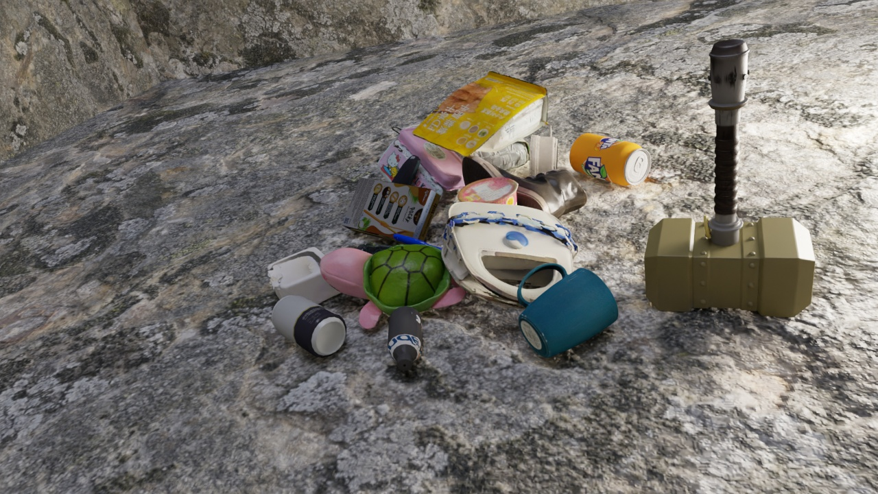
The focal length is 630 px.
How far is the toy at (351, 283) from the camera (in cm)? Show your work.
Edge pixels: (324, 255), (457, 304)
Actual size ≈ 21.5 cm
Size in pixels = √((457 - 324)² + (304 - 255)²) = 142 px
Distance from the camera = focal length × actual size / size in pixels = 630 × 21.5 / 142 = 95.4 cm
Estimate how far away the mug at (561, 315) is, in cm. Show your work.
Edge pixels: (519, 315), (618, 314)
Actual size ≈ 12.5 cm
Size in pixels = √((618 - 519)² + (315 - 314)²) = 99 px
Distance from the camera = focal length × actual size / size in pixels = 630 × 12.5 / 99 = 79.5 cm
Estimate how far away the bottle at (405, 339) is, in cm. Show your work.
Edge pixels: (406, 306), (404, 371)
Actual size ≈ 8.8 cm
Size in pixels = √((406 - 404)² + (371 - 306)²) = 65 px
Distance from the camera = focal length × actual size / size in pixels = 630 × 8.8 / 65 = 85.3 cm
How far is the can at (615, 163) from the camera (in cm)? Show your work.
Edge pixels: (570, 150), (650, 170)
Actual size ≈ 15.5 cm
Size in pixels = √((650 - 570)² + (170 - 150)²) = 82 px
Distance from the camera = focal length × actual size / size in pixels = 630 × 15.5 / 82 = 119.1 cm
